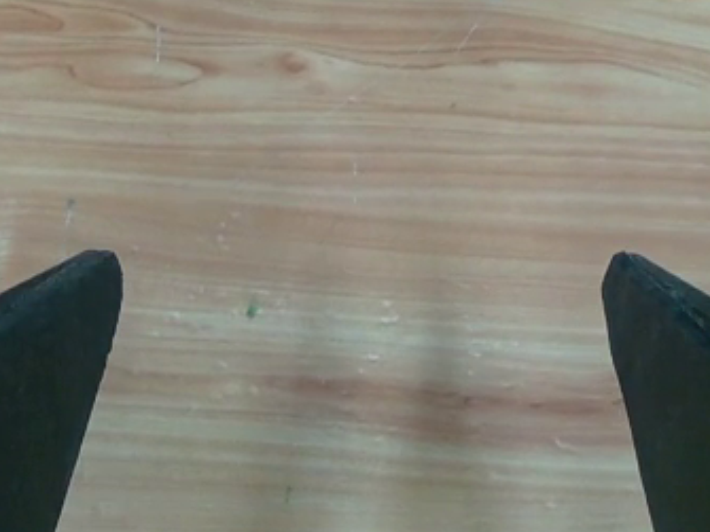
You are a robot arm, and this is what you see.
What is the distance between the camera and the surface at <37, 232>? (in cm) 26.0 cm
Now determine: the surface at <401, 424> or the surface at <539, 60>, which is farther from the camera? the surface at <539, 60>
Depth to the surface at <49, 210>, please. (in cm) 26.2 cm
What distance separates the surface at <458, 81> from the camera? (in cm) 29.1 cm
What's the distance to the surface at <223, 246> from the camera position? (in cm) 26.4 cm
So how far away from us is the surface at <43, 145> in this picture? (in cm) 26.9 cm
